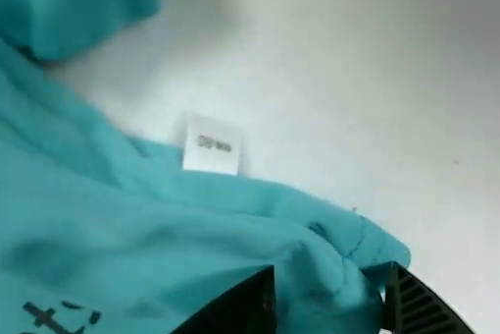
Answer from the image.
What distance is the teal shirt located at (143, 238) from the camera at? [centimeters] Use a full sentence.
From the lens, the teal shirt located at (143, 238) is about 13 centimeters away.

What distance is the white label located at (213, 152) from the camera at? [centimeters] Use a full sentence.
From the lens, the white label located at (213, 152) is about 13 centimeters away.

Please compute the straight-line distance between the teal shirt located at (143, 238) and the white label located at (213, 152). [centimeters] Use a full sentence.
The Euclidean distance from the teal shirt located at (143, 238) to the white label located at (213, 152) measures 3 centimeters.

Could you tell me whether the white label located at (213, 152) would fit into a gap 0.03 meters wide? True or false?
True.

